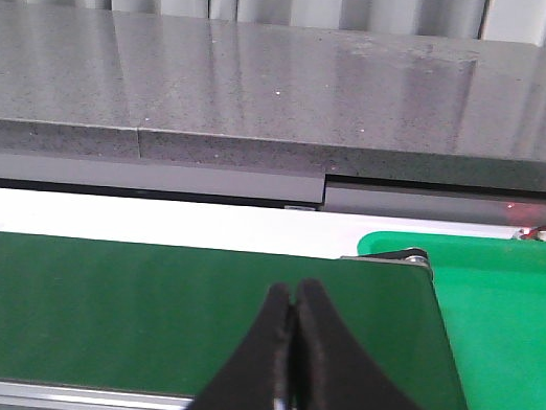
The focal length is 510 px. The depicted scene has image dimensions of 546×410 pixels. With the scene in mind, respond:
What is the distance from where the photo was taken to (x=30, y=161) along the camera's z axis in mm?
635

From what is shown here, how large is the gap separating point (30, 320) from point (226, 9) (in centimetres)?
89.2

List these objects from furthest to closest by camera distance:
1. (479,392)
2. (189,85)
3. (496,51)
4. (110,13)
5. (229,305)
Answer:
(110,13)
(496,51)
(189,85)
(479,392)
(229,305)

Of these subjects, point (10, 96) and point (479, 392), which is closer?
point (479, 392)

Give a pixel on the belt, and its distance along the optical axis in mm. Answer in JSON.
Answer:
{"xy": [172, 298], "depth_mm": 391}

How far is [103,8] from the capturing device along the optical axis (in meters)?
1.14

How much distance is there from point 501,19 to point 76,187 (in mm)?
922

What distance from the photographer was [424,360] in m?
0.35

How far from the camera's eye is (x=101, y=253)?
43.1cm

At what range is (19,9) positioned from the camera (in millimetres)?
1072

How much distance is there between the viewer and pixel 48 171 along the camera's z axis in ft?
2.10

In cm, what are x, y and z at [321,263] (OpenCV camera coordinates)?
(4.1, 4.9, 43.2)

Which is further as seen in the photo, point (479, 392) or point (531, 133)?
point (531, 133)

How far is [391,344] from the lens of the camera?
360 mm

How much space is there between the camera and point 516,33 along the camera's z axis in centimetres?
108.5

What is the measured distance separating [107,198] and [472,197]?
44.5 centimetres

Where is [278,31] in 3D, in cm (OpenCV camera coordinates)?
(1.2, -35.6, 104.6)

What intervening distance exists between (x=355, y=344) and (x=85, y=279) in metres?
0.36

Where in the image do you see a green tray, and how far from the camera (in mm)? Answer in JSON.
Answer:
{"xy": [527, 328], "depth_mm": 476}
